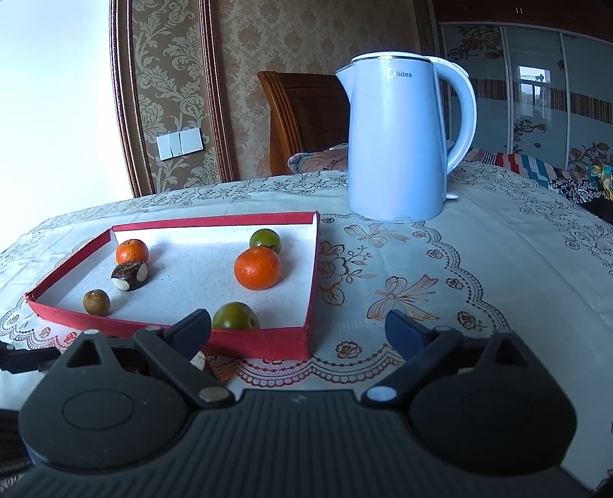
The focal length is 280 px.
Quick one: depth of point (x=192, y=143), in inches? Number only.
38.3

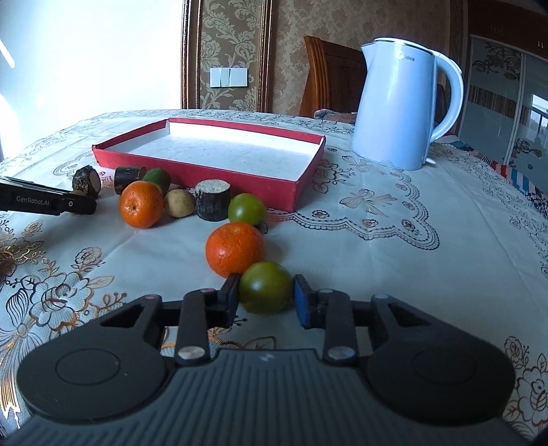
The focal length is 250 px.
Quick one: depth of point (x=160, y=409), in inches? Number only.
1.4

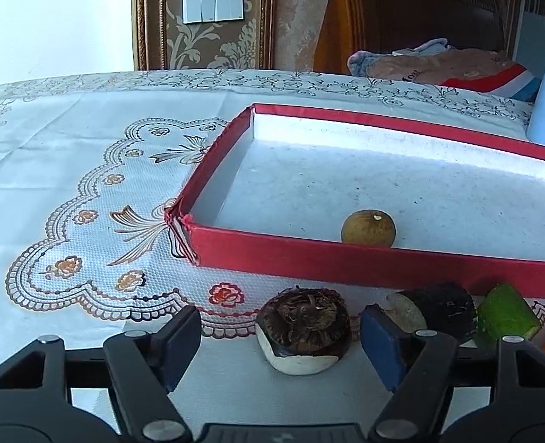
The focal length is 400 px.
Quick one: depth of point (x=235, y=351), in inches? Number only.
6.9

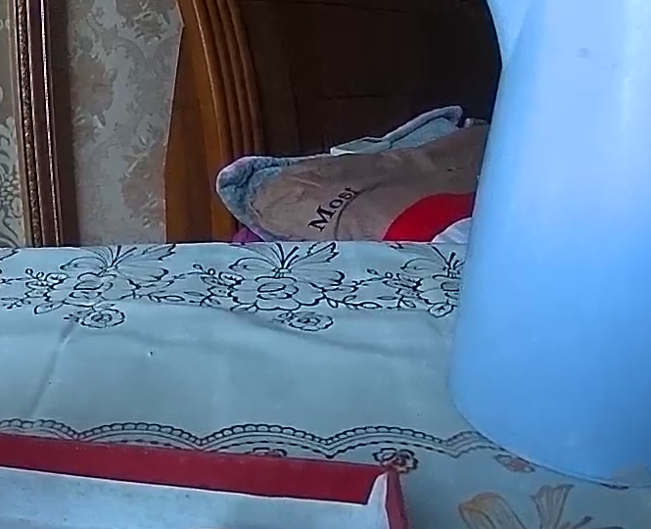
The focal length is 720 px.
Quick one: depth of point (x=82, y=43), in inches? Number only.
40.8

